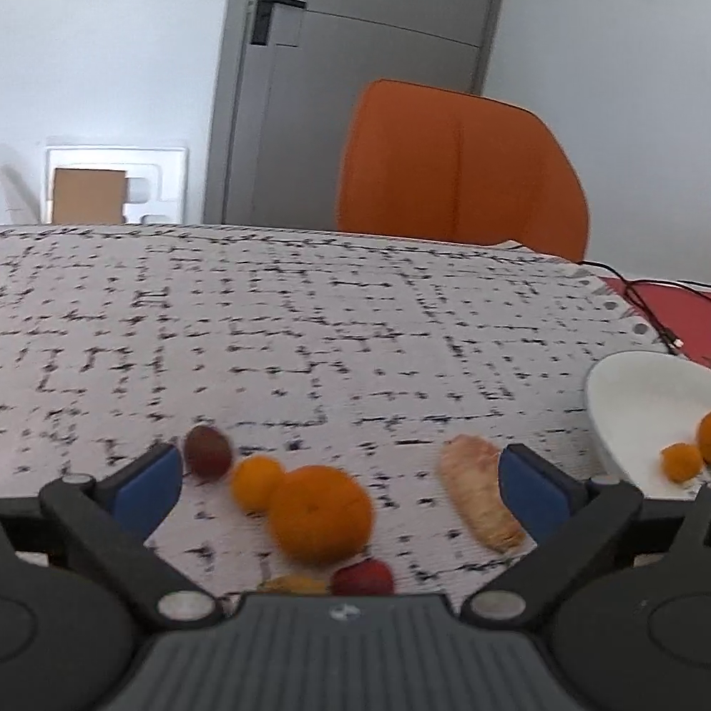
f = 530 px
**Question:** Which way would a fan aimed from the dark round fruit at pixel [207, 451] at the round orange fruit at pixel [318, 509] push the air, left or right as seen by the camera?
**Answer:** right

**Question:** Measuring horizontal pixel position from the image's left edge, is the dark round fruit at pixel [207, 451] farther from that edge than the round orange fruit at pixel [318, 509]?
**Answer:** no

